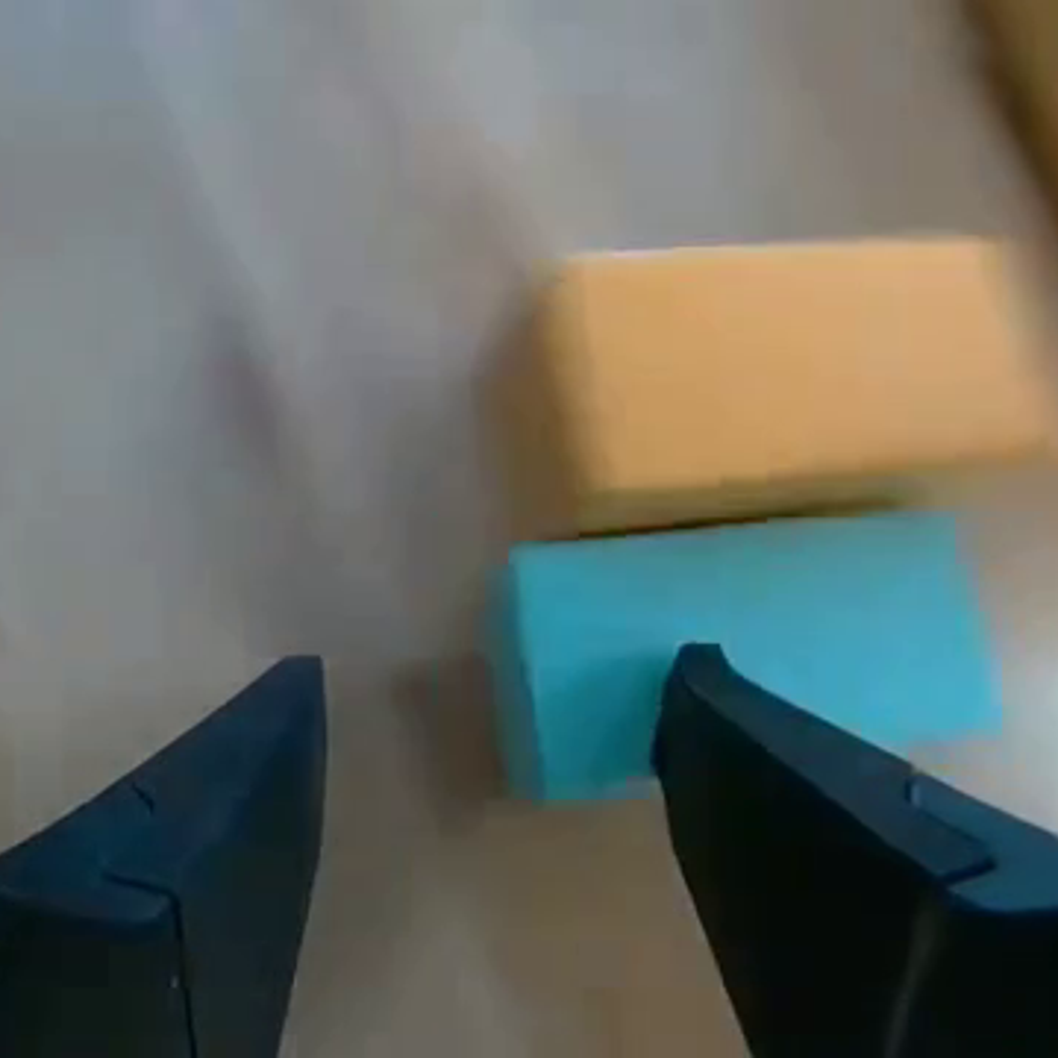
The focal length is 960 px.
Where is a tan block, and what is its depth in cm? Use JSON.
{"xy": [753, 380], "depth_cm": 10.3}
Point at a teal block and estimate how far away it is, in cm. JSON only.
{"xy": [833, 601], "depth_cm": 11.2}
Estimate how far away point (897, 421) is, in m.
0.105
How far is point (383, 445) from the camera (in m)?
0.126
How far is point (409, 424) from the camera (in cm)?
12.7
